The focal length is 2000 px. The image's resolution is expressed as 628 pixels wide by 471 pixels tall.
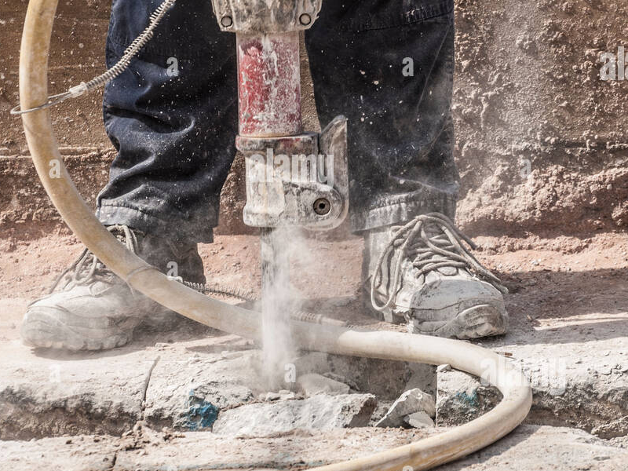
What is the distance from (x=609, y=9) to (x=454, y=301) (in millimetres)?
1653

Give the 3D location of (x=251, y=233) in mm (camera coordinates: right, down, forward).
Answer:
(-174, -5, 5577)

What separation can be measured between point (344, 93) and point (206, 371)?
2.82 feet

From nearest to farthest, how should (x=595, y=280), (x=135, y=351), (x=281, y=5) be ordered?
(x=281, y=5)
(x=135, y=351)
(x=595, y=280)

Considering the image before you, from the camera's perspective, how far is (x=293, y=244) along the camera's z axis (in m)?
3.60

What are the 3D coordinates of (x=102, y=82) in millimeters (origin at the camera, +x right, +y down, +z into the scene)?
(-383, -278, 3623)

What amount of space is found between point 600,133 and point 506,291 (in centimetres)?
126

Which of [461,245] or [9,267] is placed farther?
[9,267]

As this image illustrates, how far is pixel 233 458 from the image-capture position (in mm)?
3088

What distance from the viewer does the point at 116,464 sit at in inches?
122

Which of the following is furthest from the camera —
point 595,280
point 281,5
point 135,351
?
point 595,280

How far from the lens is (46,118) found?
353 centimetres

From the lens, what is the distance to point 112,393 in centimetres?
359

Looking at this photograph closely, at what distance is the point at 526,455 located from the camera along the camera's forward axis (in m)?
3.06

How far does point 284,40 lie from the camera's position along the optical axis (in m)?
3.49

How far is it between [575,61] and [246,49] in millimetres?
2012

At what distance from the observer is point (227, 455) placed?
311 cm

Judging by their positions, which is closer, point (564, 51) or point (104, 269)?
point (104, 269)

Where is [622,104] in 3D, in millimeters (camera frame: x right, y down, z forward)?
(825, -350, 5372)

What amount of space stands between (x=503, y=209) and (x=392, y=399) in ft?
5.88

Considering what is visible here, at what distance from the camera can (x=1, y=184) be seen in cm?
566

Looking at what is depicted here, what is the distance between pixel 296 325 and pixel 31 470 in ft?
2.74

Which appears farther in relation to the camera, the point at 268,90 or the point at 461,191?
the point at 461,191
